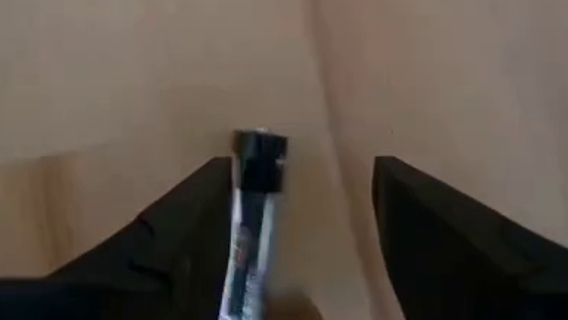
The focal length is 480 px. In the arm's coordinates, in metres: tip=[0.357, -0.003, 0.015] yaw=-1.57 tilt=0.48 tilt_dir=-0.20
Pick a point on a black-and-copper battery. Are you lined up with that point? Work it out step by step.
Black-and-copper battery: pixel (259, 148)
Going straight down, the gripper lands at: (290, 176)
Error right in the image ≈ -0.009 m
Error up in the image ≈ 0.007 m
Image right, in the arm's axes = (cos(yaw), sin(yaw)) = (cos(-1.57), sin(-1.57)) = (0.001, -1.000)
Image up, in the arm's axes = (-sin(yaw), cos(yaw)) = (1.000, 0.001)
Move = error right × image right + error up × image up = -0.009 × (0.001, -1.000) + 0.007 × (1.000, 0.001) = (0.007, 0.009) m
Target = tip + move = (0.357, -0.003) + (0.007, 0.009) = (0.364, 0.006) m
Length of the move = √(0.007² + 0.009²) = 0.011 m
Lined up (within 0.02 m)? 0.011 < 0.02, so yes
